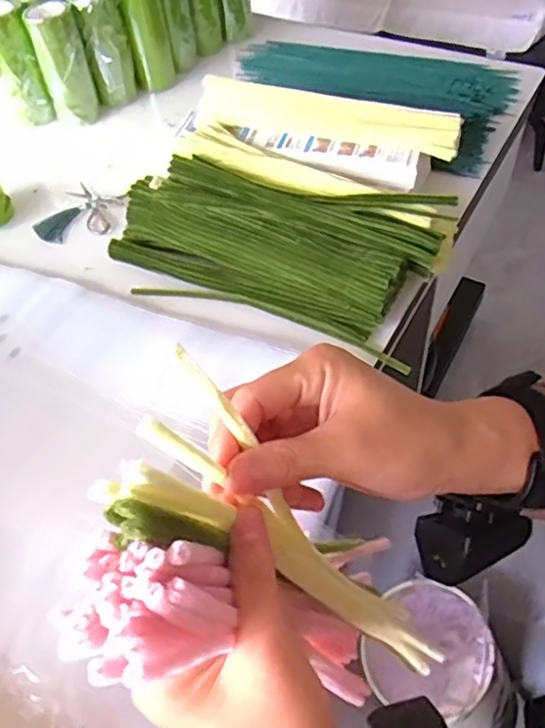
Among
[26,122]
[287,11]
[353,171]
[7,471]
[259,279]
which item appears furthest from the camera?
[287,11]

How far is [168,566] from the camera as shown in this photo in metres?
0.195

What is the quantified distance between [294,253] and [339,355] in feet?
1.136

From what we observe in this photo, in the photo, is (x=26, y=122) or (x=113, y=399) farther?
(x=26, y=122)

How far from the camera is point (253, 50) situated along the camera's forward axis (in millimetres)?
974

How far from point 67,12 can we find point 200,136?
0.271 meters

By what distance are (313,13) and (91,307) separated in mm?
1275

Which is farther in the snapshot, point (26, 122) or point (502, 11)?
point (502, 11)

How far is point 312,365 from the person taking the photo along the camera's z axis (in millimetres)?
272

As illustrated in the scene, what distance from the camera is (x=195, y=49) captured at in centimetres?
97.1

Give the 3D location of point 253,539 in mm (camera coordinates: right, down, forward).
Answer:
(-7, 67, 250)

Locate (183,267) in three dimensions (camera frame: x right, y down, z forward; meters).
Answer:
(-0.094, -0.102, 0.662)

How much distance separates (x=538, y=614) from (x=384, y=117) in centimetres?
51.1

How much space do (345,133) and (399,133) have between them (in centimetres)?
6.3

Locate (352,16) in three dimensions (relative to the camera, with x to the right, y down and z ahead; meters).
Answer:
(0.201, -0.872, 1.519)

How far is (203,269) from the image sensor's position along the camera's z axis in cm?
65.3

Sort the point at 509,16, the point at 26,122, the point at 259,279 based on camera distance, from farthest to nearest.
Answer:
the point at 509,16
the point at 26,122
the point at 259,279

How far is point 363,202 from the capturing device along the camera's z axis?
2.050 ft

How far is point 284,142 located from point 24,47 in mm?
387

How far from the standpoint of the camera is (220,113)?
739 millimetres

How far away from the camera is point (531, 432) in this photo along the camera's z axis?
0.993ft

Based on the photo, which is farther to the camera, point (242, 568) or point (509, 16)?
point (509, 16)

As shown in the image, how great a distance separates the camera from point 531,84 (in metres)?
0.873
